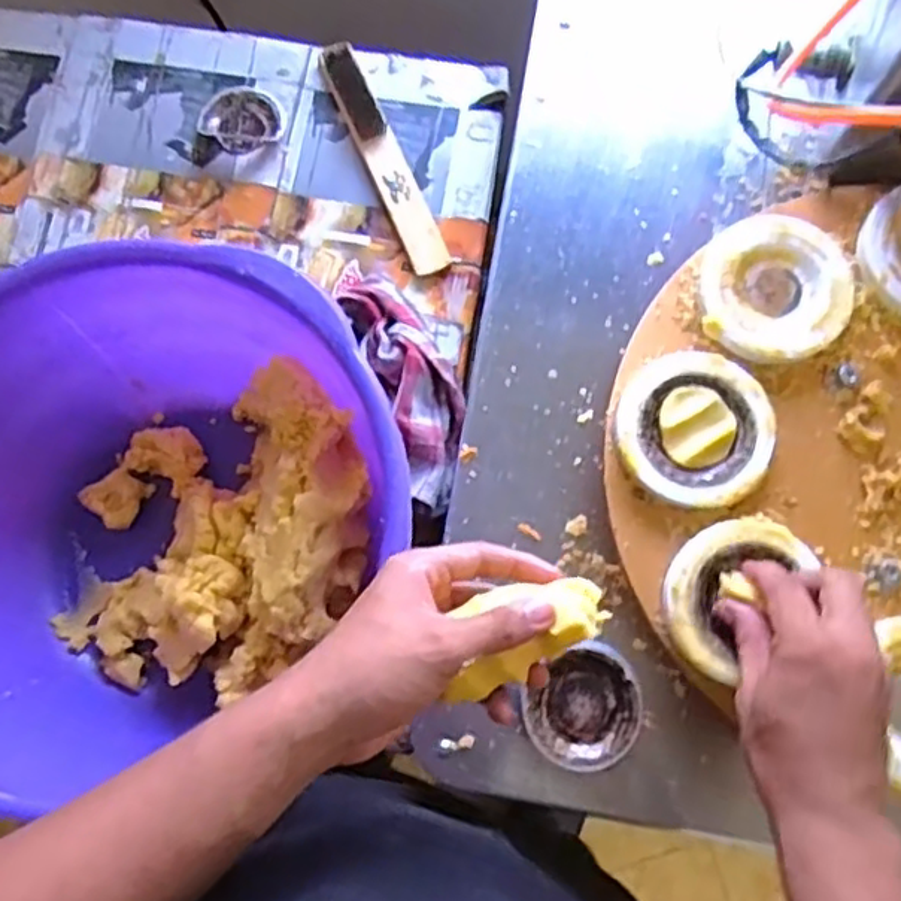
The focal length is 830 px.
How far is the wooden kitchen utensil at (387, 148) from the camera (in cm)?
72.1
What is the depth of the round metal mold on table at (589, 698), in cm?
55.7
